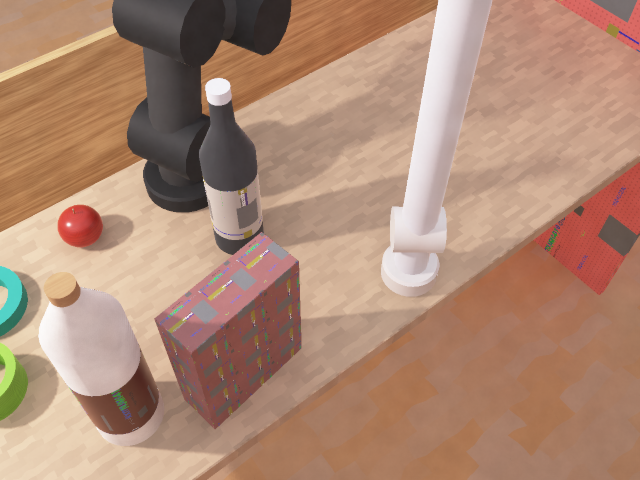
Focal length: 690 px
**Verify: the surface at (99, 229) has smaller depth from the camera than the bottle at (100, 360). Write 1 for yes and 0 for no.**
0

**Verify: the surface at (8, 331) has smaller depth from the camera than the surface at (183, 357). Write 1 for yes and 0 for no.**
0

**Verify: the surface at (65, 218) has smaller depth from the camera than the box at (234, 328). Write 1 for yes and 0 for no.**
0

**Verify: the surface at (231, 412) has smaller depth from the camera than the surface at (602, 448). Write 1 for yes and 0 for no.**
1

